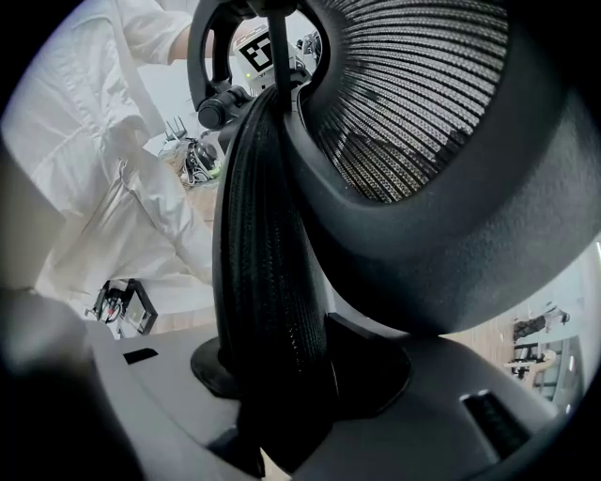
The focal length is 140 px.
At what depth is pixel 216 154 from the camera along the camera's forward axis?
3.780 feet

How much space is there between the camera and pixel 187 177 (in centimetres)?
109.2

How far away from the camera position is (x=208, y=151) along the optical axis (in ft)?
3.474
